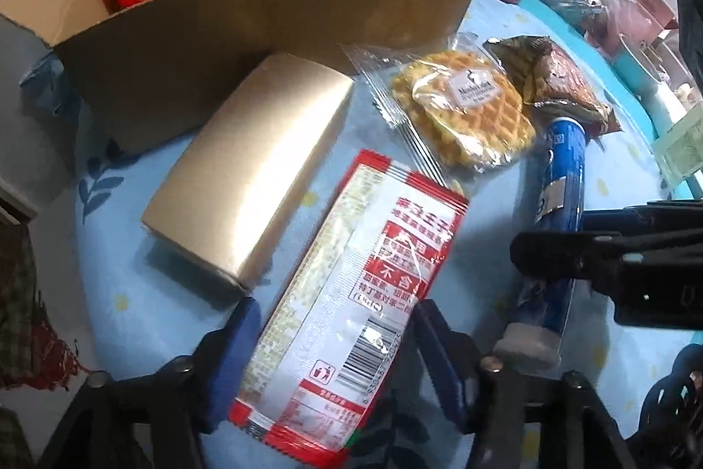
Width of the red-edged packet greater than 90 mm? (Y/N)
N
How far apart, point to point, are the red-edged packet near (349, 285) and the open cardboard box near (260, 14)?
115 mm
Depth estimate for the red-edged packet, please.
115 mm
